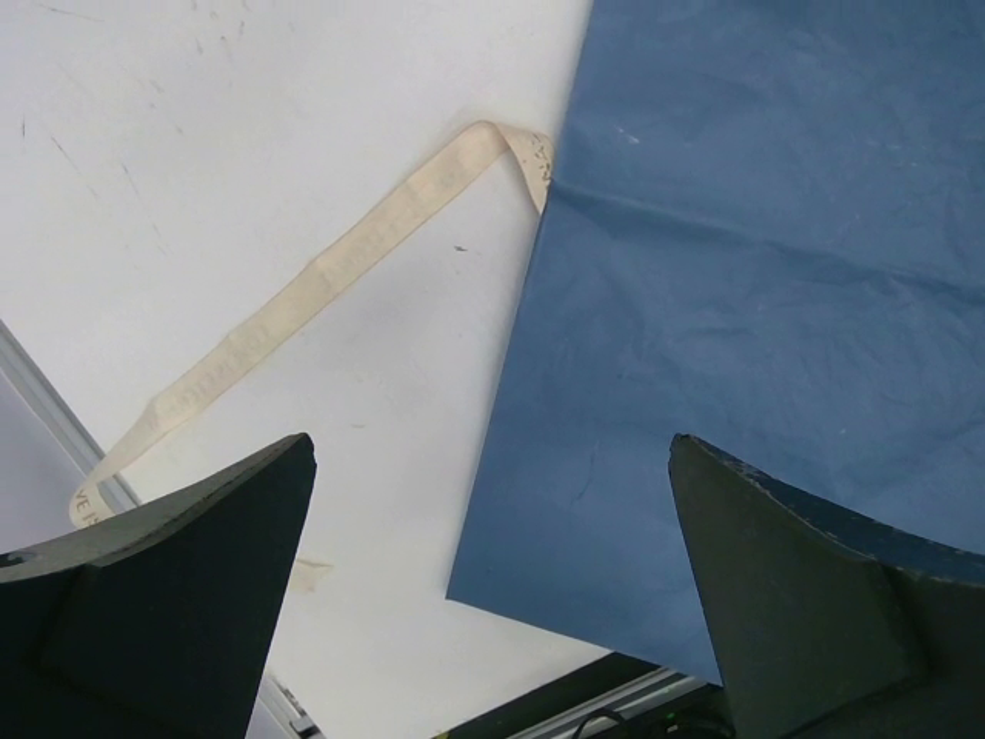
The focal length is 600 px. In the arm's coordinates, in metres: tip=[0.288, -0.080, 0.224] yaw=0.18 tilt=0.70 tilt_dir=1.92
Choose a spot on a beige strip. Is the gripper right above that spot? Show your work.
Beige strip: at (477, 147)
Where the gripper would land: (552, 349)
Offset right in the picture ≈ -0.041 m
Offset up in the picture ≈ 0.110 m
Picture right, in the arm's axes = (cos(yaw), sin(yaw)) = (cos(0.18), sin(0.18)) = (0.984, 0.179)
Picture up, in the arm's axes = (-sin(yaw), cos(yaw)) = (-0.179, 0.984)
Move = offset right × picture right + offset up × picture up = -0.041 × (0.984, 0.179) + 0.110 × (-0.179, 0.984) = (-0.060, 0.101) m
Target = tip + move = (0.288, -0.080) + (-0.060, 0.101) = (0.228, 0.021) m
Length of the move = √((-0.060)² + 0.101²) = 0.117 m
Lined up (within 0.02 m)? 0.117 ≥ 0.02, so no
